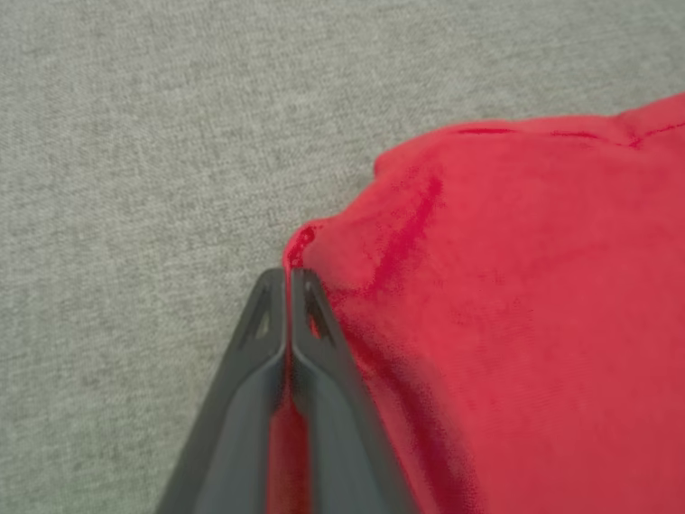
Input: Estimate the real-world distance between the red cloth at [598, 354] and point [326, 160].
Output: around 73 millimeters
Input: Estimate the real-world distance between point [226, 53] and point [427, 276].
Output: around 84 millimeters
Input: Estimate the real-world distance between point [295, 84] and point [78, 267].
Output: around 74 millimeters
